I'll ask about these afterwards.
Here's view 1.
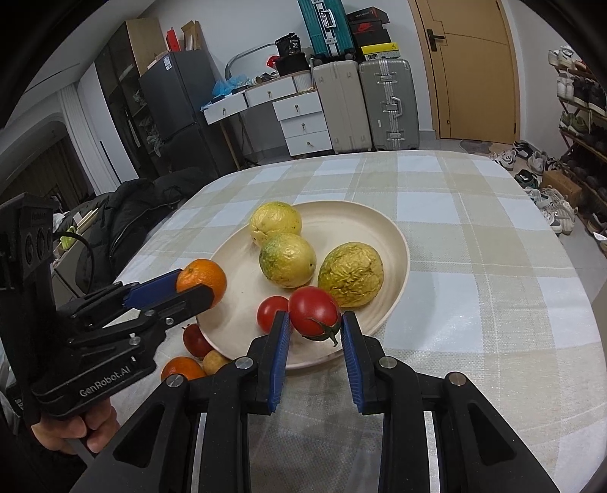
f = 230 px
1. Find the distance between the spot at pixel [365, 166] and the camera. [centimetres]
38.2 cm
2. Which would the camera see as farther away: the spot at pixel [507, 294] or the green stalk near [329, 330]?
the spot at pixel [507, 294]
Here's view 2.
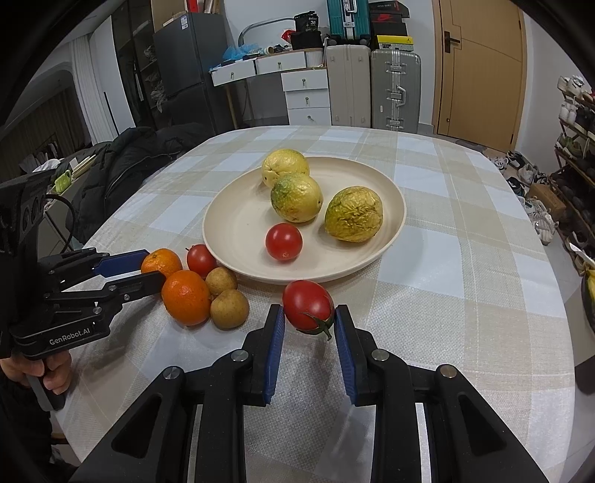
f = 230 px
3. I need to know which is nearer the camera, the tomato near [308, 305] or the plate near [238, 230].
the tomato
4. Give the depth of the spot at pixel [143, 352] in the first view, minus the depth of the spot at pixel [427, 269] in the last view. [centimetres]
-8.7 cm
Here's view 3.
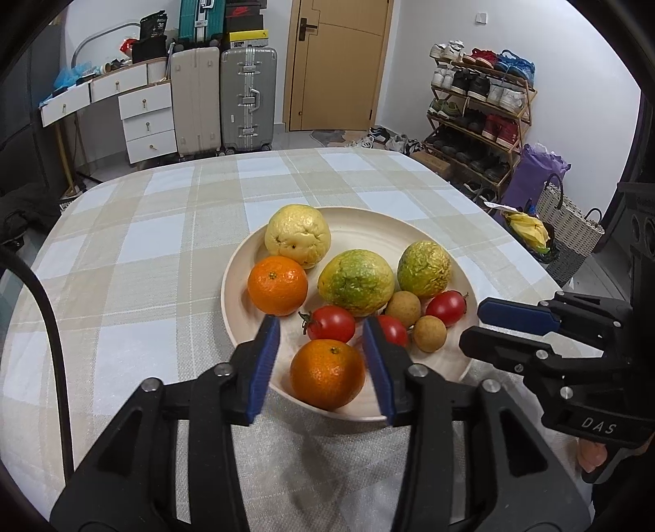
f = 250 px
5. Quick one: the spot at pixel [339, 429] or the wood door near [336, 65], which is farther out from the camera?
the wood door near [336, 65]
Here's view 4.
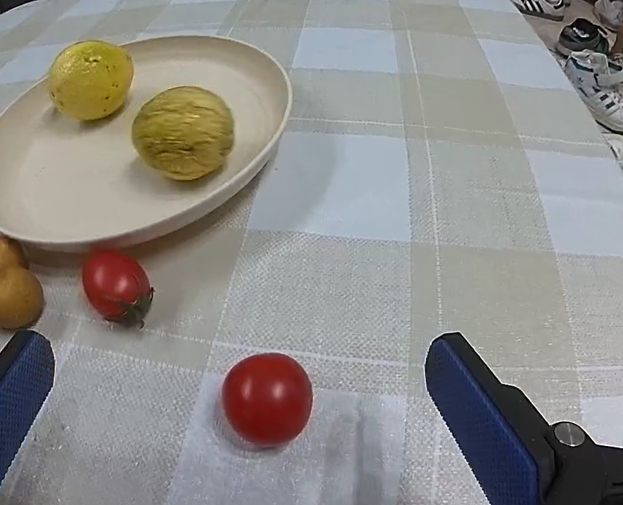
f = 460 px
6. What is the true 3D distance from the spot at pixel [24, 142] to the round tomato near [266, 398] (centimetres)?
24.0 cm
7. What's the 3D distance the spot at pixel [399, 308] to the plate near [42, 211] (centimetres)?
19.0 cm
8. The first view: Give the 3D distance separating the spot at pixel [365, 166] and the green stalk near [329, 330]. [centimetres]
35.0 cm
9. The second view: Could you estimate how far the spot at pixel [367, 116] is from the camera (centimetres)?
139.1 cm
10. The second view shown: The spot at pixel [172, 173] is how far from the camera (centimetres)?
38.9 cm
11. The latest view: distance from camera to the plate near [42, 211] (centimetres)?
21.5 cm
